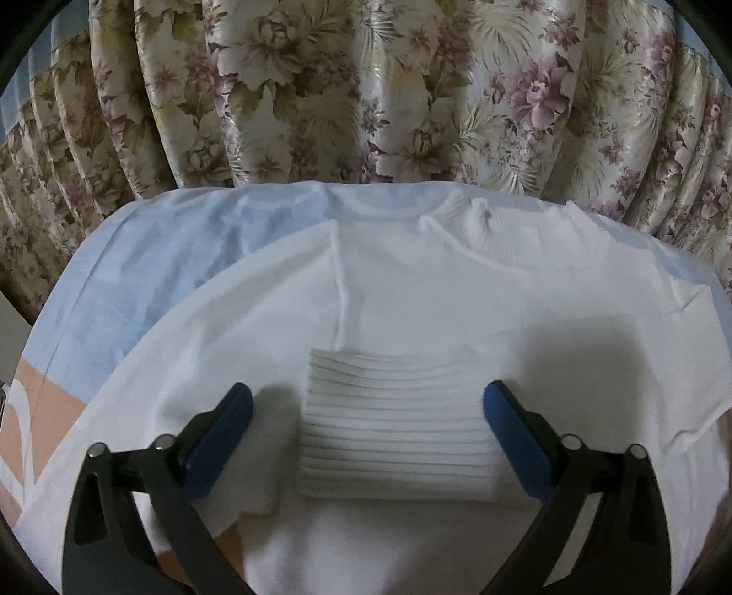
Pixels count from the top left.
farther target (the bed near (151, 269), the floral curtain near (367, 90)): The floral curtain.
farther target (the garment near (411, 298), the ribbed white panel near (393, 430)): The garment.
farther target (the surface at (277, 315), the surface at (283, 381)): The surface at (277, 315).
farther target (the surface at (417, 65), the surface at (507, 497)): The surface at (417, 65).
